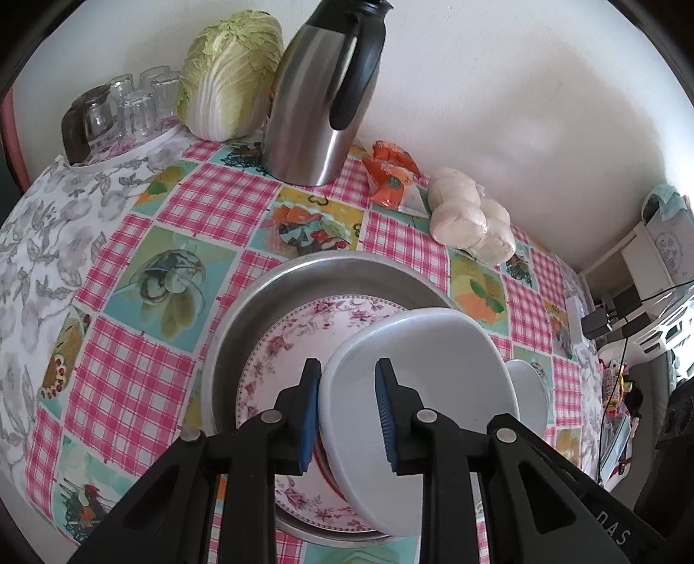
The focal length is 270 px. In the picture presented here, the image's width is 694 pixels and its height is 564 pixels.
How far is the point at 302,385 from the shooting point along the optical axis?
9.6 centimetres

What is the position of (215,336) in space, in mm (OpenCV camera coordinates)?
(-86, 25, 160)

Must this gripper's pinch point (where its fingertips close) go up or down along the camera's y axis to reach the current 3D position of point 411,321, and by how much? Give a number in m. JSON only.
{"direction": "up", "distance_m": 0.023}

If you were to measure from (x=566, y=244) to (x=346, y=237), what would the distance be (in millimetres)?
652

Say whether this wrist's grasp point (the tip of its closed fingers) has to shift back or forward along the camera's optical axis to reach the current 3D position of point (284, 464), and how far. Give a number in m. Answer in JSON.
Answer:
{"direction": "back", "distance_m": 0.066}

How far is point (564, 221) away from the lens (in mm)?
485

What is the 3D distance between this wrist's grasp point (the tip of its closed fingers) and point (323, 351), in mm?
81

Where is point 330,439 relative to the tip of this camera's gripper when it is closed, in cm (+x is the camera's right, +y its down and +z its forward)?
(-0.6, 1.8, -4.0)

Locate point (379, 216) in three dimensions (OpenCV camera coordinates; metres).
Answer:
(0.045, -0.112, 0.350)

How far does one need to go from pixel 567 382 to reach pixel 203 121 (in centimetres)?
72.2

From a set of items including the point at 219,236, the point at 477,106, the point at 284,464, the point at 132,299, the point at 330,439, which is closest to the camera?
the point at 284,464

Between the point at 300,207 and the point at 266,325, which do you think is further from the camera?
the point at 300,207

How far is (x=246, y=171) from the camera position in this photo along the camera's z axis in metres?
0.320

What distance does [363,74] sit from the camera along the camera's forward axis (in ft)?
0.566

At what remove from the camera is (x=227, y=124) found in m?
0.286

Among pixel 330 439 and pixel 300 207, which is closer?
pixel 330 439

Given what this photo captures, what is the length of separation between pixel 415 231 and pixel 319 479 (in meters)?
0.325

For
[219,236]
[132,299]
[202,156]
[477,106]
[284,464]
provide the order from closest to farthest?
1. [284,464]
2. [132,299]
3. [219,236]
4. [202,156]
5. [477,106]

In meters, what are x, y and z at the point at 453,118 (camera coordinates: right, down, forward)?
(0.195, -0.329, 0.376)

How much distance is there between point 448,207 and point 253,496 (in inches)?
14.15

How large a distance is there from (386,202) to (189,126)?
1.039 ft

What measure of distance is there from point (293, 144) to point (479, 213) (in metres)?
0.259

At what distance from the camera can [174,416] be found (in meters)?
0.172

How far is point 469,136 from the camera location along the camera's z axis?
400mm

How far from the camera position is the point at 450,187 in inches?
13.56

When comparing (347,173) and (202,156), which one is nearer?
(202,156)

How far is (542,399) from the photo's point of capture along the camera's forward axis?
238 millimetres
